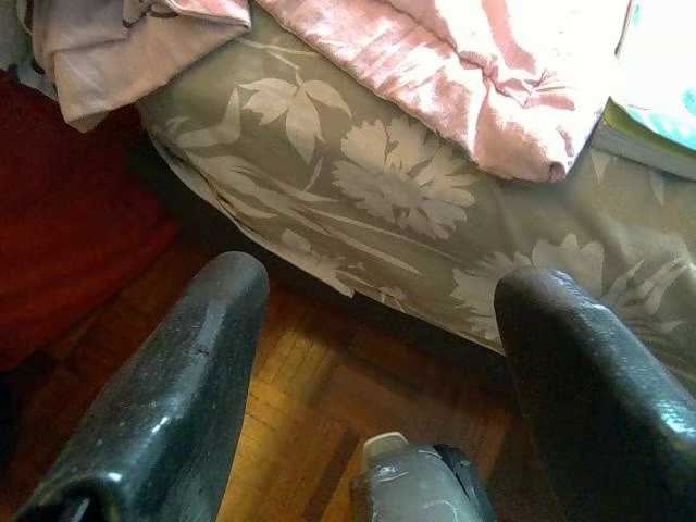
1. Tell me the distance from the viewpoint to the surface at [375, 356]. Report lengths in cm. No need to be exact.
65
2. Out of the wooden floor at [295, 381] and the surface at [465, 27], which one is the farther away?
wooden floor at [295, 381]
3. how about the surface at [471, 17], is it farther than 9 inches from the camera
yes
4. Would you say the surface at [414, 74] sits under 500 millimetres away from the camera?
yes
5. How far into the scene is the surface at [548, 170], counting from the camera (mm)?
260
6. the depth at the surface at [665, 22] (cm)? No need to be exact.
31
